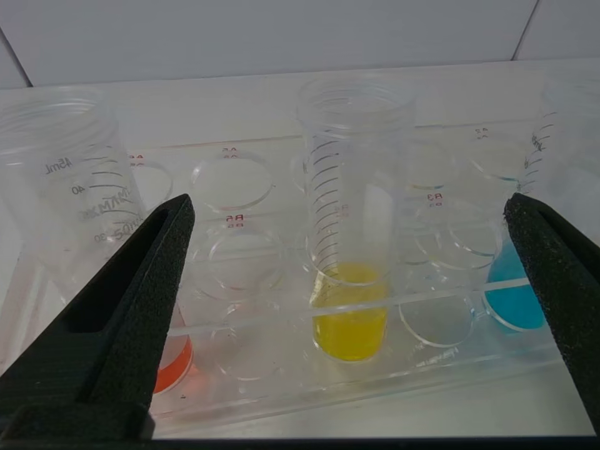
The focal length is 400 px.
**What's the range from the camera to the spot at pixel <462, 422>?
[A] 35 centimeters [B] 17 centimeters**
[B] 17 centimeters

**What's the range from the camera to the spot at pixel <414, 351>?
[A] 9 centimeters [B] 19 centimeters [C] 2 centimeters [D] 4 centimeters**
[B] 19 centimeters

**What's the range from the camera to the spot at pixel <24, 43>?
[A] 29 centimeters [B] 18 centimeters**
[A] 29 centimeters

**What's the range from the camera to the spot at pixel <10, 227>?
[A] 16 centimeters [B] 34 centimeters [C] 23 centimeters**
[C] 23 centimeters

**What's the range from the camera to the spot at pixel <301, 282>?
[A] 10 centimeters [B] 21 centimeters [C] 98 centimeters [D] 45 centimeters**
[B] 21 centimeters

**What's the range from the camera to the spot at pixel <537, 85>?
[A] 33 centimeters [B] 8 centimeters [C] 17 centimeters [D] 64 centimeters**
[A] 33 centimeters

